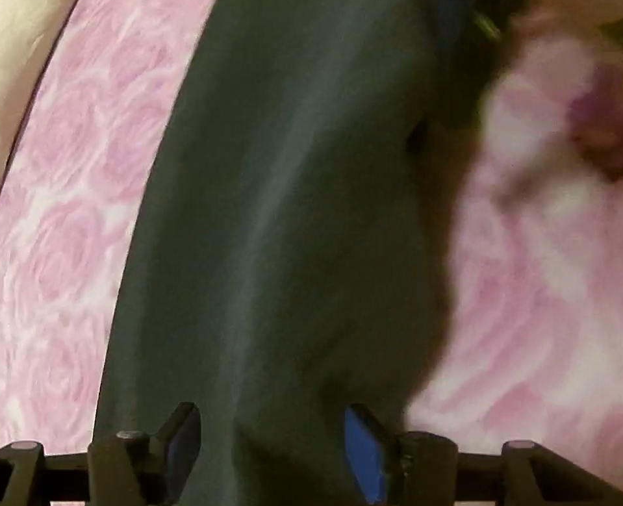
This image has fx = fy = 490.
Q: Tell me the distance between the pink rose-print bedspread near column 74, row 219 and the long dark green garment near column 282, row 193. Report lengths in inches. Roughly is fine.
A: ~10 inches
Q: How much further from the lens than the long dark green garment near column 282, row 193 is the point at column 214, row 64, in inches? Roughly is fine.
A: ~2 inches
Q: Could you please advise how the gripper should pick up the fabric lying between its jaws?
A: Close the jaws gently on a raised fold of the fabric and lift it slowly so that the cloth underneath isn't pinched as well.
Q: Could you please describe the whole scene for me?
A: A long piece of dark greenish-grey cloth lies across a pink and white fabric printed with roses. Two dark gripper jaws reach in from the bottom edge, and the one on the right has a blue inner face. There is a pale beige area in the upper left corner, and some blurry darker patches with hints of green and purplish red in the upper right.
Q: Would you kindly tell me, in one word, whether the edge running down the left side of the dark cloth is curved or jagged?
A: Curved
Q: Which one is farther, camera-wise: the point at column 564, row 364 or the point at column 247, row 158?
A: the point at column 247, row 158
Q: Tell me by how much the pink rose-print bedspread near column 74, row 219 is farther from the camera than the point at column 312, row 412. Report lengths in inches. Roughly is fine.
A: ~7 inches
